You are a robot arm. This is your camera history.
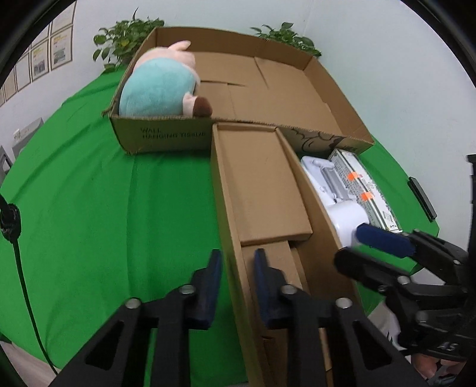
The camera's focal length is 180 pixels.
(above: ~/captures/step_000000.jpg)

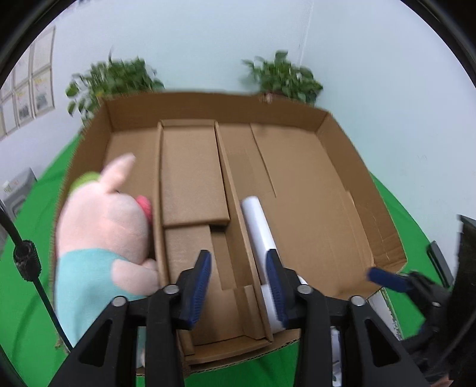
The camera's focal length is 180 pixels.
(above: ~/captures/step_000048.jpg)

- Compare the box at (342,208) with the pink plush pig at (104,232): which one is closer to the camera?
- Closer: the pink plush pig
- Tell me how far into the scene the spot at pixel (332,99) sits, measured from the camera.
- I'd say 28.2 inches.
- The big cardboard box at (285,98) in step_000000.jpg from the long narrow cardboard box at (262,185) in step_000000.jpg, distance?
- Looks like 11.5 inches.
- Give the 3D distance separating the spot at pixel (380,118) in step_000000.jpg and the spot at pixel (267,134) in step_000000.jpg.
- About 28.2 inches, straight-line.
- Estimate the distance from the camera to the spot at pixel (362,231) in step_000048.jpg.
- Approximately 11.1 inches.
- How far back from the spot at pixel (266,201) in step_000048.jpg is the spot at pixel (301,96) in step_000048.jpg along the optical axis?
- It's 19.1 inches deeper.
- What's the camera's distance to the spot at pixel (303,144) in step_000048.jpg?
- I'd say 13.8 inches.
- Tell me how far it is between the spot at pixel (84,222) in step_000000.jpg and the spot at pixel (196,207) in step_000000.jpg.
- Close to 5.2 inches.
